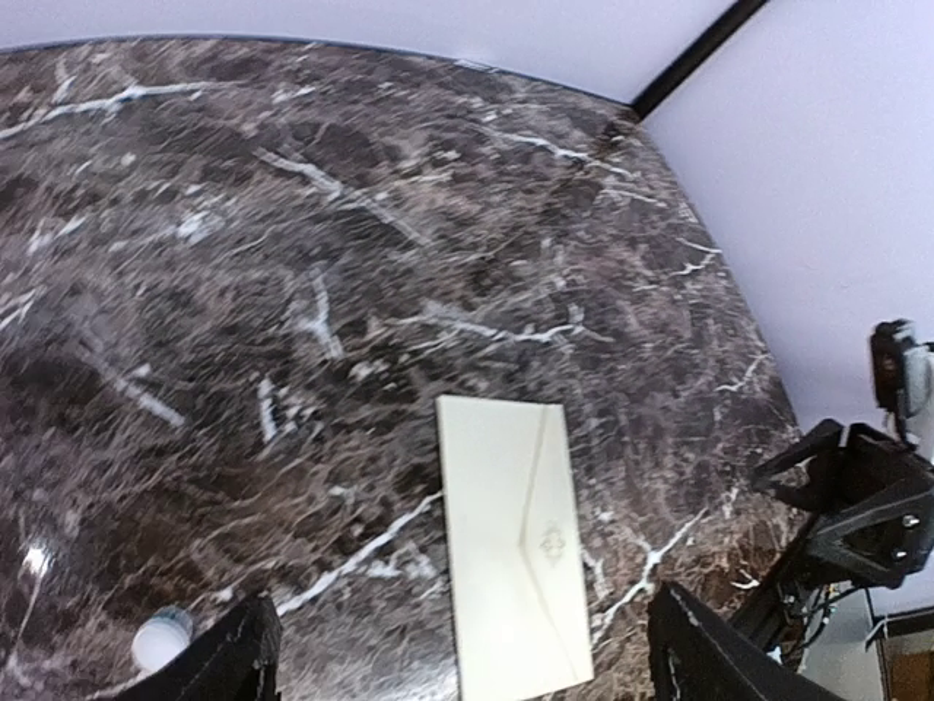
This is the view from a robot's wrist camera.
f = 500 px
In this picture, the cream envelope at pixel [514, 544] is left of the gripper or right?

Right, no doubt.

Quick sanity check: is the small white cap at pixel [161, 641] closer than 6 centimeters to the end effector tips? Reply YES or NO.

NO

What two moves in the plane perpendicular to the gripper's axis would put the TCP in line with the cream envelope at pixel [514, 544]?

The alignment correction needed for the cream envelope at pixel [514, 544] in gripper coordinates is 3.7 centimeters right and 16.4 centimeters down.

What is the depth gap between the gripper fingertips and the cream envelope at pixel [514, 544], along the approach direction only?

The cream envelope at pixel [514, 544] is 18.1 centimeters ahead.

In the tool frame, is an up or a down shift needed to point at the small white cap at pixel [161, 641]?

For pointing at the small white cap at pixel [161, 641], the required vertical shift in the gripper's frame is down.

